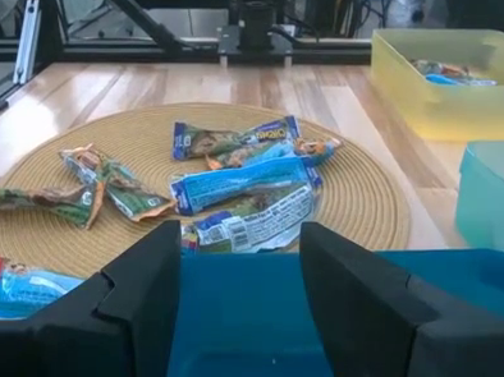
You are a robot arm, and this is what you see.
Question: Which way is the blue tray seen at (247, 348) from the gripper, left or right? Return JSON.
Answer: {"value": "right"}

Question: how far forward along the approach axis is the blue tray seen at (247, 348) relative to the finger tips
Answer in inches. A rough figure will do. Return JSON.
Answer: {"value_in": 3}

